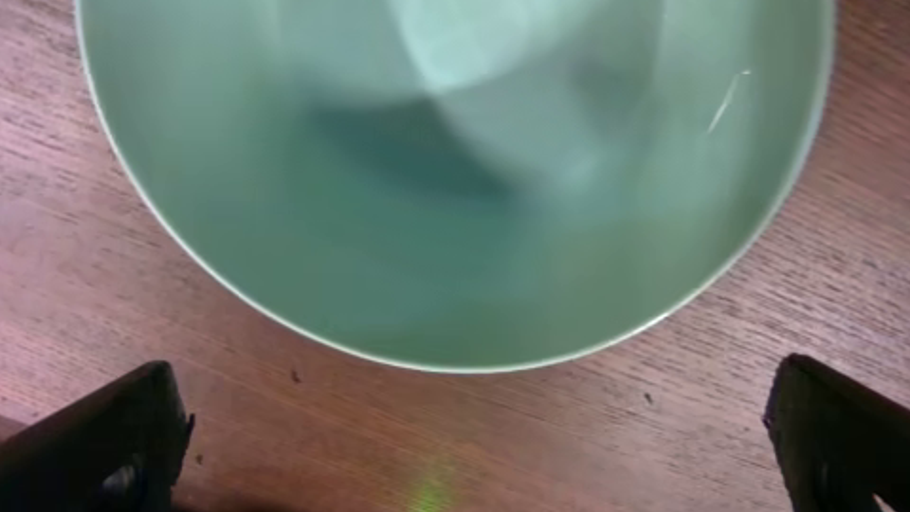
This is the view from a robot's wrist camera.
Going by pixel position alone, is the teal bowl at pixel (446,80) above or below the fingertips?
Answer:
above
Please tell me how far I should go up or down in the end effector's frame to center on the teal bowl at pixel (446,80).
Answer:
2.8 cm up
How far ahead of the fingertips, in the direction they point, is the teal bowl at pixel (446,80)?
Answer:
approx. 7.1 cm
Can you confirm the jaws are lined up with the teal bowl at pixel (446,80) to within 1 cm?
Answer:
no
